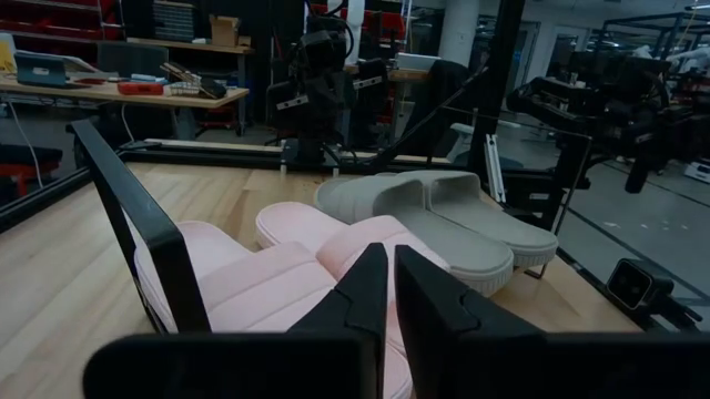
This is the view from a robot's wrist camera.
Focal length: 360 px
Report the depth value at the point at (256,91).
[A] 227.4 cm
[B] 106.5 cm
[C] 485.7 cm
C
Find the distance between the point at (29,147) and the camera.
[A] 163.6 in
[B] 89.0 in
B
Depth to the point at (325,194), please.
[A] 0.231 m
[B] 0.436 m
B
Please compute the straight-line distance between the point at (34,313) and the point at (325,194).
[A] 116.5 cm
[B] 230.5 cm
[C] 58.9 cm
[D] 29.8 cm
D
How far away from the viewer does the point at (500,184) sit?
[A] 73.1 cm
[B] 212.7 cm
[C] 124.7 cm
A
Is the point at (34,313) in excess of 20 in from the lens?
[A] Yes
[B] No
B
